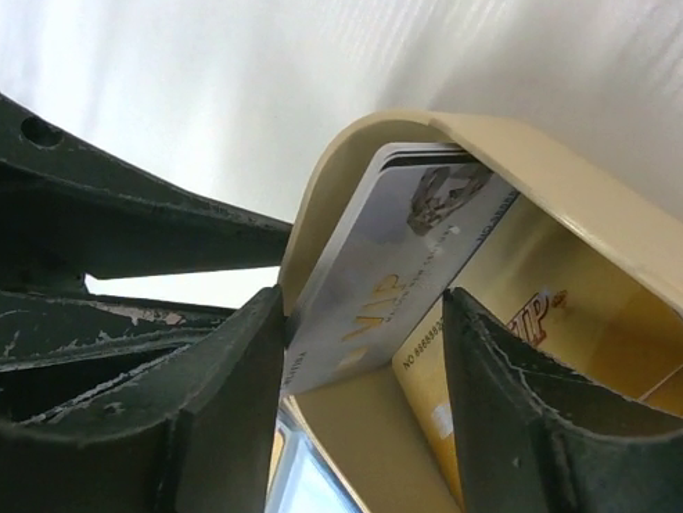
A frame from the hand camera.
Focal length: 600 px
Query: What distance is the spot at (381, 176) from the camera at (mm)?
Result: 120
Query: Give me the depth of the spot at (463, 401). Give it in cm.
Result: 11.0
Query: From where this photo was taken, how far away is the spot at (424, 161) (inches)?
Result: 4.9
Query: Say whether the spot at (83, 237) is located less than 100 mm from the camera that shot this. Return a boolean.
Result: False
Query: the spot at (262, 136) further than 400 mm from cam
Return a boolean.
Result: False
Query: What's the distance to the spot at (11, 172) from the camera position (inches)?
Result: 5.5
